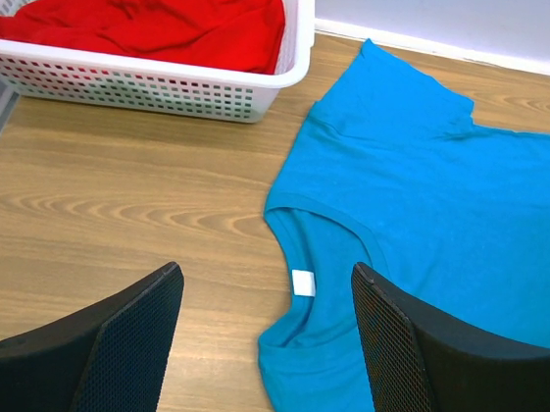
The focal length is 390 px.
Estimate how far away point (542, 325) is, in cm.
38.9
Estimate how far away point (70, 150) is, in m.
0.40
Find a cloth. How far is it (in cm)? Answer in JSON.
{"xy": [207, 25], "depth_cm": 43.5}
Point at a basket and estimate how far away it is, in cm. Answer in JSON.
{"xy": [37, 71], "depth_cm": 36.0}
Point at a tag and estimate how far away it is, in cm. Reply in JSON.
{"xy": [303, 280], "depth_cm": 37.3}
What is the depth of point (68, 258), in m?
0.35
